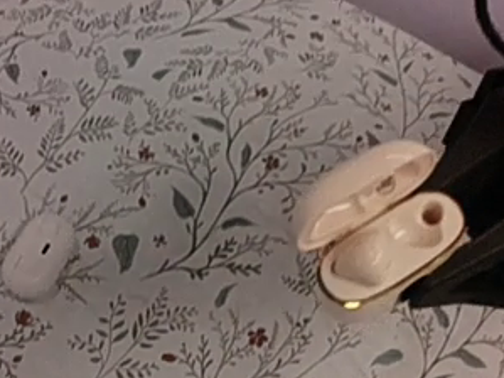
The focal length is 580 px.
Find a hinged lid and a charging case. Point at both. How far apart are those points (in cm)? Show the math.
Hinged lid: at (364, 186), depth ≈ 17.0 cm
Charging case: at (380, 233), depth ≈ 17.2 cm
Gap across the image ≈ 1.5 cm
Depth gap = 17.2 - 17.0 = 0.2 cm
Straight-line distance = √(gap across the image² + depth gap²) = √(1.5² + 0.2²) = 1.5 cm
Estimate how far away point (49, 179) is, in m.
0.438
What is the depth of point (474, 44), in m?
0.682
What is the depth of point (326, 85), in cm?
57.4
